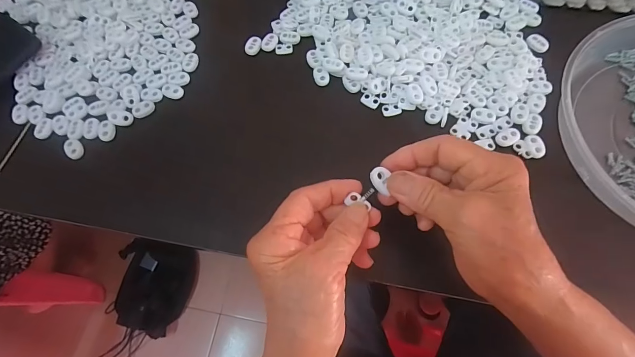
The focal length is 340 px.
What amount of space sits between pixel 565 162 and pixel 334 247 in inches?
9.44

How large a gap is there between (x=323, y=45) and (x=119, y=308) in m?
0.97

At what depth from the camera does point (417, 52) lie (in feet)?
1.15

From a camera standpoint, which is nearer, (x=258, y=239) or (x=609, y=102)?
(x=258, y=239)

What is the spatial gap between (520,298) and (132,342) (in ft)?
3.47

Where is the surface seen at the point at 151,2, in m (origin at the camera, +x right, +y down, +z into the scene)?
(-0.194, -0.206, 0.403)

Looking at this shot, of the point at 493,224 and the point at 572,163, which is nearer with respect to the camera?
the point at 493,224

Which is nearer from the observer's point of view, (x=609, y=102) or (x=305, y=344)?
(x=305, y=344)

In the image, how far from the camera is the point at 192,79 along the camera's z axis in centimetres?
36.7

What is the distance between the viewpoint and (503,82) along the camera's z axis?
33.4cm

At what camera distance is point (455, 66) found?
0.35 m

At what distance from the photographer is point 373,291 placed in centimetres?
52.7

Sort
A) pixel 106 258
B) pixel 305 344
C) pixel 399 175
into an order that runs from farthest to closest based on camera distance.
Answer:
1. pixel 106 258
2. pixel 399 175
3. pixel 305 344

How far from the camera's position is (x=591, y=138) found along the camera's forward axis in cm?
31.7

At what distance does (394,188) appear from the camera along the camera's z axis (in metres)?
0.24

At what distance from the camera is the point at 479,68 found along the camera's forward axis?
1.149 ft

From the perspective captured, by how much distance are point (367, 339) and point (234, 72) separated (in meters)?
0.36

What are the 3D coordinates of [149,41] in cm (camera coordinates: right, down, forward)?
(-18.6, -15.2, 38.2)

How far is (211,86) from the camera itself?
0.37 m

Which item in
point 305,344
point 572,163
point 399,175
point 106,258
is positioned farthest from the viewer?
point 106,258

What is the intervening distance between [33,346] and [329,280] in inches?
41.59

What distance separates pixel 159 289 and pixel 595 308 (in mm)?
1000

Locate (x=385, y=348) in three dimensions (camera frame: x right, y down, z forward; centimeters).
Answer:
(9.0, 22.6, 45.9)
